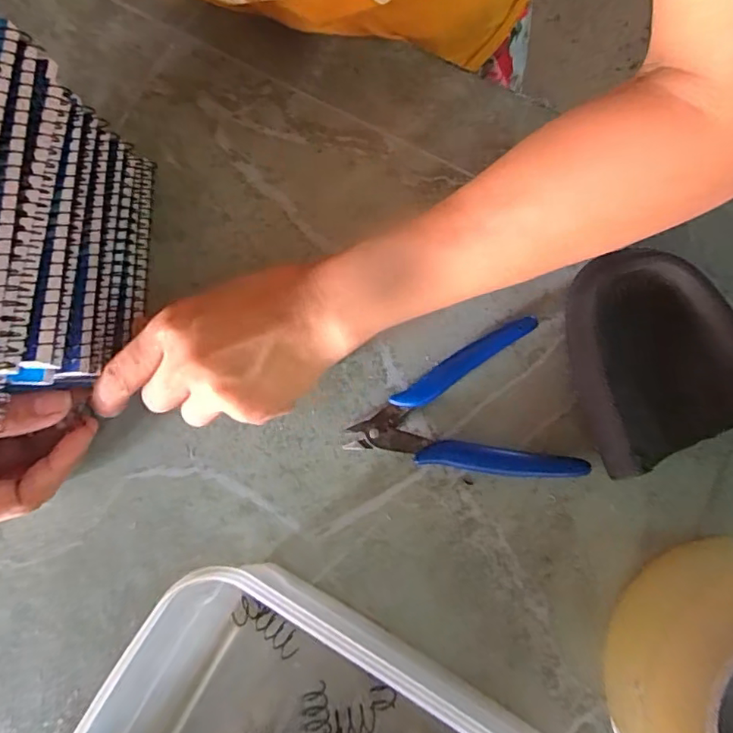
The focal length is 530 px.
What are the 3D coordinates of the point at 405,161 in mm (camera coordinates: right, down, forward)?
(25, -129, 315)

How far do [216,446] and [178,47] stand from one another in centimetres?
25.8

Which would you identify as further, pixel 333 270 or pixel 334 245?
pixel 334 245

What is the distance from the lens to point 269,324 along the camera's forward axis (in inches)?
10.02

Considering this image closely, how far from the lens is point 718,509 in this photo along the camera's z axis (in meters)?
0.287

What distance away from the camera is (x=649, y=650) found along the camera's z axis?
23.8 cm

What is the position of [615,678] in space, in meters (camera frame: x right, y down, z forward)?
(0.119, 0.145, 0.259)

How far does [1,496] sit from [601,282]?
1.032 ft

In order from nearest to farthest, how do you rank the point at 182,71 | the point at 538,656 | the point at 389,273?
the point at 389,273 → the point at 538,656 → the point at 182,71

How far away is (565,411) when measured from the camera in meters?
0.298

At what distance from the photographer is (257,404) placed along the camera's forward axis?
26.4 cm

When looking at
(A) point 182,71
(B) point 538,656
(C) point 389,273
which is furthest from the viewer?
(A) point 182,71

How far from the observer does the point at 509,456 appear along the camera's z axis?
287mm

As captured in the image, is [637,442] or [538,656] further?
[538,656]

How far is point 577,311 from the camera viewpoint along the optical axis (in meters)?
0.277

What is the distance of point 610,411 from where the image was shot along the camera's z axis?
0.869 ft

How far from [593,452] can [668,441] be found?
1.58 inches

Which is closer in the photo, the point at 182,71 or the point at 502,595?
the point at 502,595

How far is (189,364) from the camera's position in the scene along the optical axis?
0.251 m

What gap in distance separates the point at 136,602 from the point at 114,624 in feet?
0.052

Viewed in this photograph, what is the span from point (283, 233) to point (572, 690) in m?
0.294

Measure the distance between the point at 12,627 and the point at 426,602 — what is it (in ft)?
0.722

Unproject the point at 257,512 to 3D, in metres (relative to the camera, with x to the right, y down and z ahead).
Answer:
(-0.058, 0.077, 0.305)
